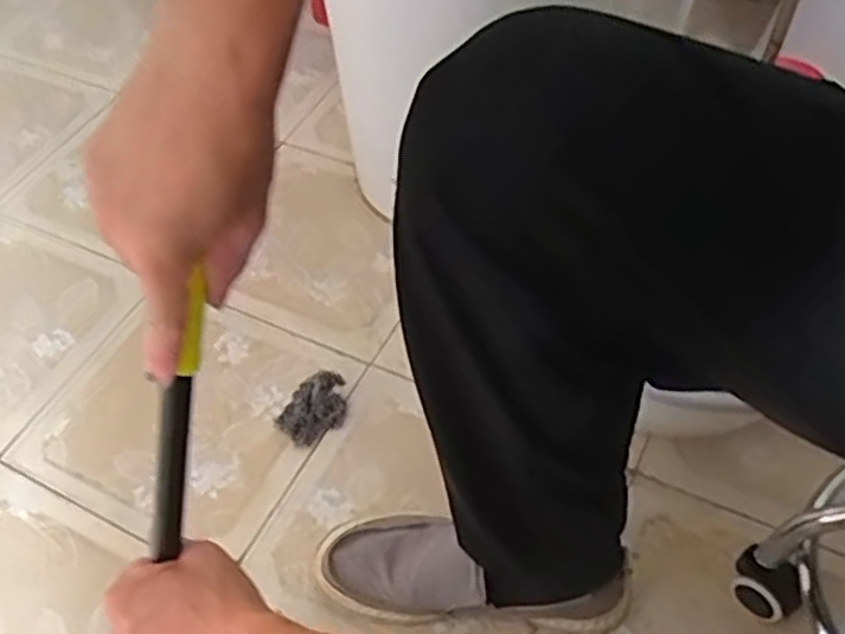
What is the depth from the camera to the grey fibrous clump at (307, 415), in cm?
83.1
